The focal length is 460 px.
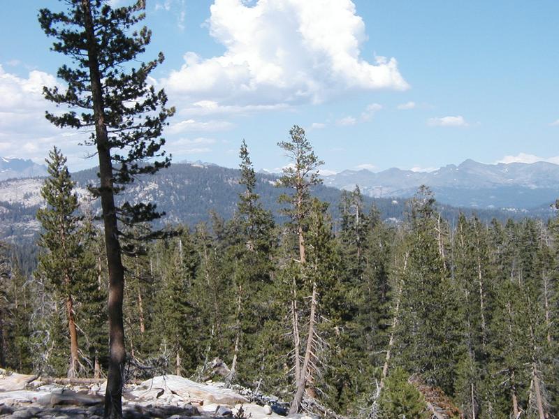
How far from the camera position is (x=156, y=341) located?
37469 millimetres

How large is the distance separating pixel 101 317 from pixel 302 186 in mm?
15728

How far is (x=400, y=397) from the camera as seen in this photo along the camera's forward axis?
771 inches

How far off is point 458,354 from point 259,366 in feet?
48.4

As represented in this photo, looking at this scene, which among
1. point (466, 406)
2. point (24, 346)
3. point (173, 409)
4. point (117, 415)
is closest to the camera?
point (117, 415)

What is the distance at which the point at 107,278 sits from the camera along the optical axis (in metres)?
37.5

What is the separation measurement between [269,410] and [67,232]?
647 inches

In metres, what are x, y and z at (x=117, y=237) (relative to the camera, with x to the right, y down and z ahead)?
(-4.41, 0.77, 12.46)

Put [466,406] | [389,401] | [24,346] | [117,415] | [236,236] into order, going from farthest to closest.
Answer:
[236,236], [24,346], [466,406], [389,401], [117,415]

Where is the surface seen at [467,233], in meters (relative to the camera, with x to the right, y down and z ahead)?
(18.98, 2.44, 46.44)

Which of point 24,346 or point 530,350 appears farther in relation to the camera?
point 24,346

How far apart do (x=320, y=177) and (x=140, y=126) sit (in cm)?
1592

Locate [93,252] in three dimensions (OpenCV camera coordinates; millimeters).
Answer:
(-13403, 3093, 33031)

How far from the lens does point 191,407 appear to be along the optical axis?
13.9 meters

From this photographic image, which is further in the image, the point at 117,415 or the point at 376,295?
the point at 376,295

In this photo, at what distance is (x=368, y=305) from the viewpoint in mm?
41875

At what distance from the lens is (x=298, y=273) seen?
22531 millimetres

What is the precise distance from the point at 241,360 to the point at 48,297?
17713 mm

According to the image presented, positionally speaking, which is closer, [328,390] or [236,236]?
[328,390]

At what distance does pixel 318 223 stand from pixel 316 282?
9.61ft

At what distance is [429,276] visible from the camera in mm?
30578

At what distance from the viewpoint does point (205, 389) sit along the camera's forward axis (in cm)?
1747

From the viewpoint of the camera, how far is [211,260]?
39.4 meters
